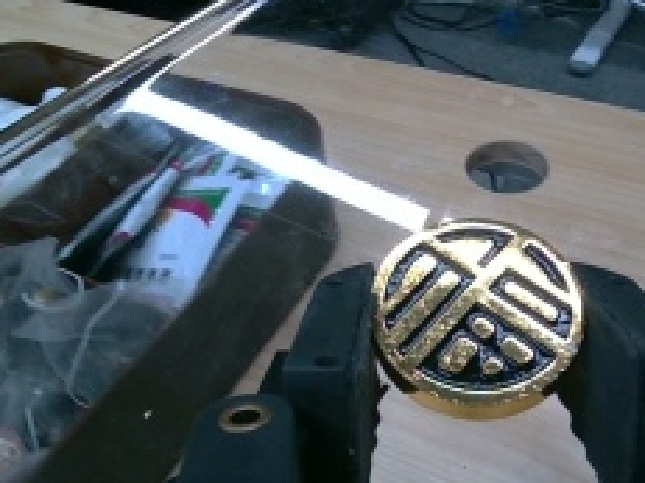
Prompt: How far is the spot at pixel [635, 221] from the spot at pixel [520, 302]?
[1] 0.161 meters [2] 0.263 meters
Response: [2]

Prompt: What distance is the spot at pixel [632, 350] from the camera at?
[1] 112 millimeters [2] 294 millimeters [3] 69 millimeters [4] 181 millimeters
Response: [3]

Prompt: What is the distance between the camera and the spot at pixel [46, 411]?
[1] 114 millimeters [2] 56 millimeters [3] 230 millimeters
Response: [3]

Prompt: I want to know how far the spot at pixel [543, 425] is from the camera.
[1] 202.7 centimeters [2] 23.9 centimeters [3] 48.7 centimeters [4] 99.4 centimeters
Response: [2]

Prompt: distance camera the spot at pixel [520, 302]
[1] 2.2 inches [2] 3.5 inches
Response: [2]

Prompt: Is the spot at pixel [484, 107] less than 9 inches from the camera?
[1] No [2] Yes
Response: [1]

